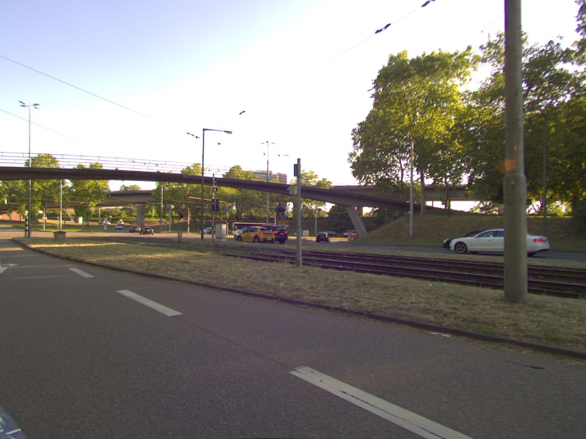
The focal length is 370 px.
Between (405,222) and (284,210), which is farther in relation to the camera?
(284,210)

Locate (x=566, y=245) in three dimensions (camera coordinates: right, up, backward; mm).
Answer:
(13108, -1210, -18294)

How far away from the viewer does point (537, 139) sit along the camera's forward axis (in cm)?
3079

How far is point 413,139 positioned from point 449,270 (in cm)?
4110

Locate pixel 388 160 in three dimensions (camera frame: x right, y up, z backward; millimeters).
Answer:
(14935, 9028, -58338)

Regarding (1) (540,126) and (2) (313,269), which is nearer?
(2) (313,269)

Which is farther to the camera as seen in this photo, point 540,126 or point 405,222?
point 405,222

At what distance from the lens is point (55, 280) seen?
931 cm

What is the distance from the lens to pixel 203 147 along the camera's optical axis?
32.5 metres

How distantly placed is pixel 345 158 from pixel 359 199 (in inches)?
597

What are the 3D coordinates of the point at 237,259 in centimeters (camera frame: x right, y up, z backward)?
(-196, -139, -1289)

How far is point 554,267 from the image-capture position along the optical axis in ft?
38.4

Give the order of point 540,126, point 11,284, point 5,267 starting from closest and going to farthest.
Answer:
point 11,284 < point 5,267 < point 540,126

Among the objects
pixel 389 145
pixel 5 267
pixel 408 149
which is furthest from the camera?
pixel 408 149

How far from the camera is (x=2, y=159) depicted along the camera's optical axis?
1182 inches

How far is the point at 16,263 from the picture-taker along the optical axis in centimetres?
1366

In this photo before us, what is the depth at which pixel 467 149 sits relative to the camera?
3662 centimetres

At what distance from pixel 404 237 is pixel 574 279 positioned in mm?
31688

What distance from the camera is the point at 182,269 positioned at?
1024 centimetres

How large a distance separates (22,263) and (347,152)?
168 ft

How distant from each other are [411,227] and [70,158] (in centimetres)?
3390

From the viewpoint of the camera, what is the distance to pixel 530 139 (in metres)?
30.9

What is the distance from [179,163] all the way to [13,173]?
1448 cm
